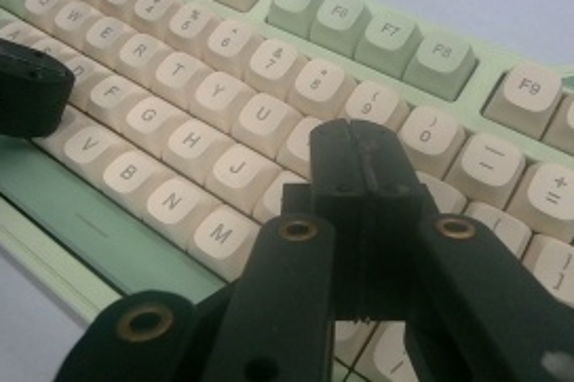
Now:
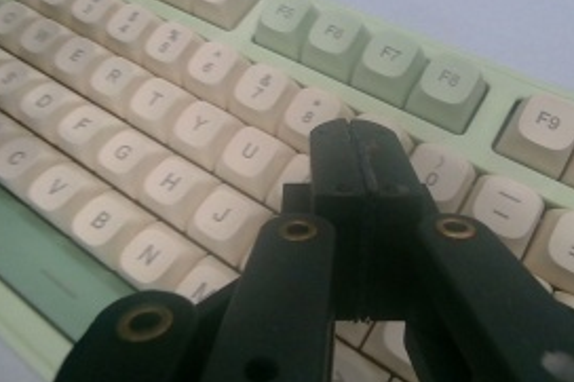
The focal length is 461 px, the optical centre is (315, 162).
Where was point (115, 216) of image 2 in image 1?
[141, 169]
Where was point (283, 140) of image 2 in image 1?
[293, 105]
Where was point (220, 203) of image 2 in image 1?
[236, 158]
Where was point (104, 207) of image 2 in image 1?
[131, 162]
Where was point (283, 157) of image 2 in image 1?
[292, 119]
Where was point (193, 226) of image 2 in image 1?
[211, 178]
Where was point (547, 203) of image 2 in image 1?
[528, 159]
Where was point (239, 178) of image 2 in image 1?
[253, 137]
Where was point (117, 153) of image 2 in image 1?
[143, 115]
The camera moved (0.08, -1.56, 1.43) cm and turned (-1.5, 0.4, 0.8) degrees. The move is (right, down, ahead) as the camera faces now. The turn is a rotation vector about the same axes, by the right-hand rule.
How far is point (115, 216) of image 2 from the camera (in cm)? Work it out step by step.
In image 1: (141, 169)
Lens distortion: small
With the camera's turn undone = (141, 169) rotated by (1.5, -0.4, -0.8) degrees = (137, 159)
Shift in y = 159 − 216 = -57 px
Pixels from centre = 159 − 162 = -3 px
Depth = (focal length × move down − pixels from centre × move ahead) / shift = (461 × (-1.56) − (-3) × 1.43) / (-57) = (-719.16 − (-4.29)) / (-57) = -714.87 / (-57) = 12.5 cm
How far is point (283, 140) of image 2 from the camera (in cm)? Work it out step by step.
In image 1: (293, 105)
Lens distortion: small
With the camera's turn undone = (293, 105) rotated by (1.5, -0.4, -0.8) degrees = (289, 93)
Shift in y = 93 − 140 = -47 px
Pixels from centre = 93 − 162 = -69 px
Depth = (focal length × move down − pixels from centre × move ahead) / shift = (461 × (-1.56) − (-69) × 1.43) / (-47) = (-719.16 − (-98.67)) / (-47) = -620.49 / (-47) = 13.2 cm
